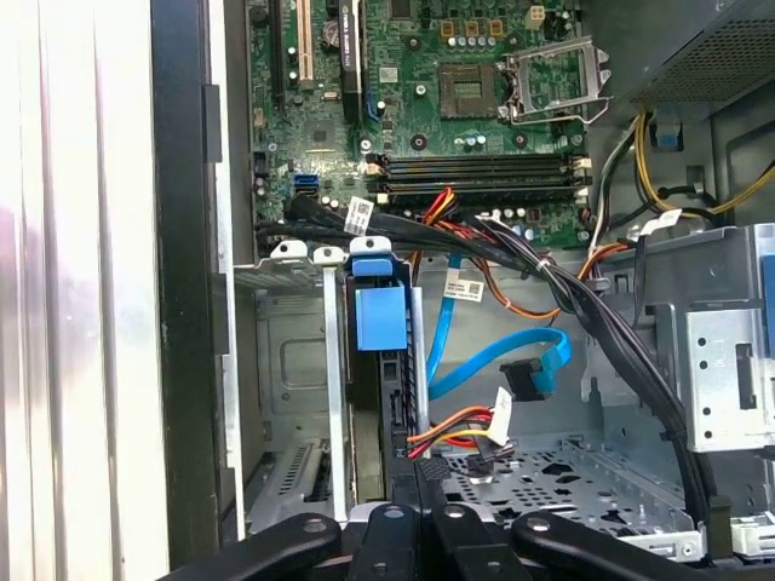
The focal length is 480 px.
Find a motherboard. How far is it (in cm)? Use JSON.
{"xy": [389, 102], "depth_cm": 35.1}
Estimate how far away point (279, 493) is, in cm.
24.7
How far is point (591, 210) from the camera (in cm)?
36.2
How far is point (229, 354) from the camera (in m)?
0.190
